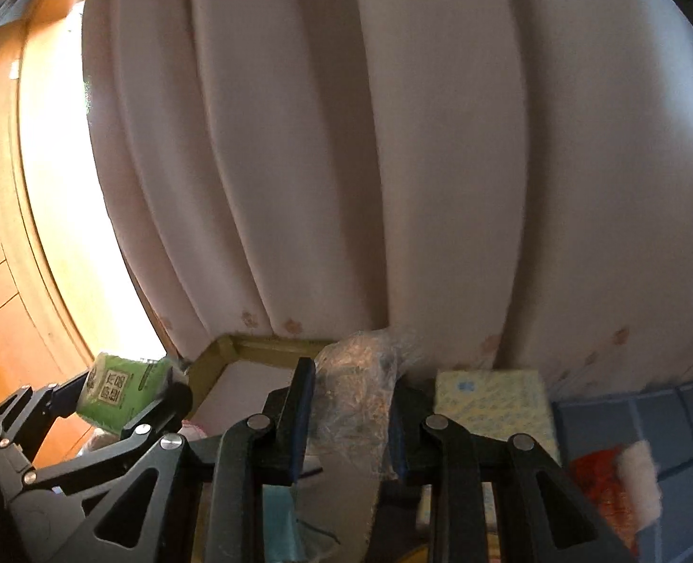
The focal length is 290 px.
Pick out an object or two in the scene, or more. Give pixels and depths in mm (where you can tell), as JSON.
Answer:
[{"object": "green pack", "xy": [121, 386], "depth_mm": 110}, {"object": "pale yellow tissue pack", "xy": [493, 401], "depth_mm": 182}, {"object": "crinkled clear plastic bag", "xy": [354, 391]}, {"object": "blue checked cloth", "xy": [649, 419]}]

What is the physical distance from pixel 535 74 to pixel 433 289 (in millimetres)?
158

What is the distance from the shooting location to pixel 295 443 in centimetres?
7.1

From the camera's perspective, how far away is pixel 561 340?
187mm

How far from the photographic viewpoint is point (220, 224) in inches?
8.42

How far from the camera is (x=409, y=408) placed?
0.08 m

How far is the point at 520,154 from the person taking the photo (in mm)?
125

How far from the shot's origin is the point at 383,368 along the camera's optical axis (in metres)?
0.10

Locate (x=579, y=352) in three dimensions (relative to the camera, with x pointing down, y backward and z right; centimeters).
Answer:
(5.9, -18.7, 20.1)

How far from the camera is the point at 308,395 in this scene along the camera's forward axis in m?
0.09

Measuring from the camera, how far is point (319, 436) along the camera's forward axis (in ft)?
0.29

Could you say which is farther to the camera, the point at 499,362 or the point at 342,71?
the point at 499,362

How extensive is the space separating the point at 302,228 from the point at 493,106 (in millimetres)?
136

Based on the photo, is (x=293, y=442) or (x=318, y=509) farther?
(x=318, y=509)

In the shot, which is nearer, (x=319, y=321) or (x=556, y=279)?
(x=556, y=279)

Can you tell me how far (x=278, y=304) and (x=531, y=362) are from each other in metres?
0.22

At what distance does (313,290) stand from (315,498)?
0.16 meters

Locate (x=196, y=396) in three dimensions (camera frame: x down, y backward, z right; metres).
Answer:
(0.115, -0.252, -0.153)
